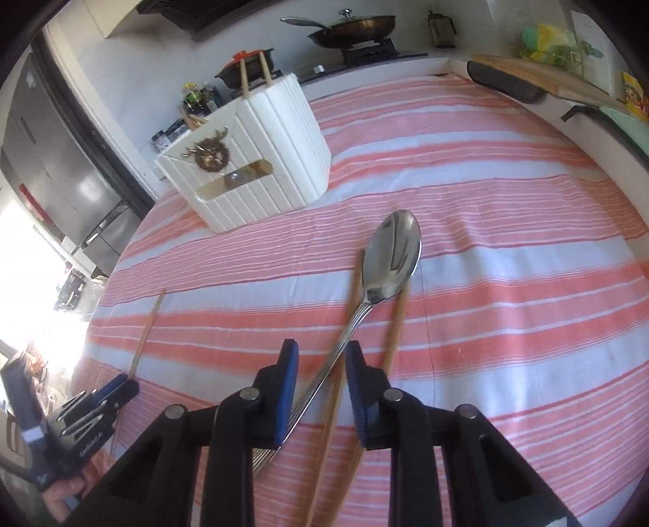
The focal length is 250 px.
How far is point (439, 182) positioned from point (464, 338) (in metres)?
0.145

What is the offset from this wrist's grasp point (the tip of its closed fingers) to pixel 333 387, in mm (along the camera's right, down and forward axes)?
(6, 25, 3)

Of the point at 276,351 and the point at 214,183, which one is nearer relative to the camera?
the point at 276,351

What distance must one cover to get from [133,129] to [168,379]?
36.99 inches

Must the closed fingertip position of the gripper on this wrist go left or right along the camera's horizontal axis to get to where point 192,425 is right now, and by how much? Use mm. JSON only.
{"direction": "left", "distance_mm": 43}

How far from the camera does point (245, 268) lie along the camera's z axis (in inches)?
8.80

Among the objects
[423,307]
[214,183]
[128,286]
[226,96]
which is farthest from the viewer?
[226,96]

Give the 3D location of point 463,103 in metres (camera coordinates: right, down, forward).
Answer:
(0.234, -0.287, 0.279)

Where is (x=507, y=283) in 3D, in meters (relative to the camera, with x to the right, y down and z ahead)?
(0.115, 0.002, 0.122)

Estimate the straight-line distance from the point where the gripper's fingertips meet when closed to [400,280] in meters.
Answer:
0.062

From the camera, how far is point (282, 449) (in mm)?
119

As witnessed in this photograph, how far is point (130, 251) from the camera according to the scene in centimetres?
41.4

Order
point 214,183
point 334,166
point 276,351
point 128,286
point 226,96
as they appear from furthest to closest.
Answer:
point 226,96
point 128,286
point 334,166
point 214,183
point 276,351

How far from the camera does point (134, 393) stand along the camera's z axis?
182 mm

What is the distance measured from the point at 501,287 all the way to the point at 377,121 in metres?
0.310

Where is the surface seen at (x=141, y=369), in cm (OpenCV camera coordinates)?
(-19.0, 9.5, 20.2)

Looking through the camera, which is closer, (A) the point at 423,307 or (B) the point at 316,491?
(B) the point at 316,491

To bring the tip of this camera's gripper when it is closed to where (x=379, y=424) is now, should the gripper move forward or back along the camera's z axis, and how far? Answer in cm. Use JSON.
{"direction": "back", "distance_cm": 6.2}

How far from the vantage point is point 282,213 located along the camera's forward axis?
254 mm

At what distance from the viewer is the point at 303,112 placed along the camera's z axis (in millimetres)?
211

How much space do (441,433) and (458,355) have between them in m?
0.063

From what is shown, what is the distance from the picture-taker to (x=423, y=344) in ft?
0.419

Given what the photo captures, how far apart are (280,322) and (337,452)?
9.6 cm

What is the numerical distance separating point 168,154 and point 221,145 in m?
0.063

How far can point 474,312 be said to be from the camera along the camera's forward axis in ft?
0.402

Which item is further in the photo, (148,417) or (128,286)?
(128,286)

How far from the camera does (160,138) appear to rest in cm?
66.0
